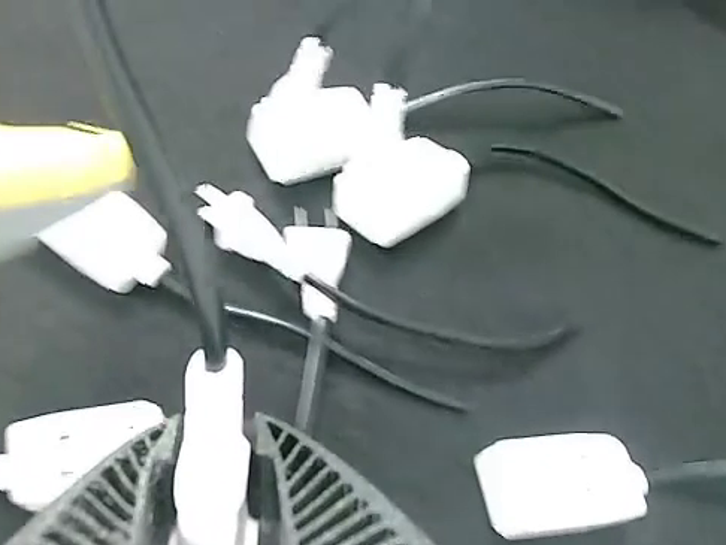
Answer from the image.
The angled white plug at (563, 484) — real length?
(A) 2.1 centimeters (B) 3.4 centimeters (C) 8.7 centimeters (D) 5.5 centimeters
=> D
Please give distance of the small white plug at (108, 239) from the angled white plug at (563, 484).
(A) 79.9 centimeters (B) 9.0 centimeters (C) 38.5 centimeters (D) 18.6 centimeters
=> D
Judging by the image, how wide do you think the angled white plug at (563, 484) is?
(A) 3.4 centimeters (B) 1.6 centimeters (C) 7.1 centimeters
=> A
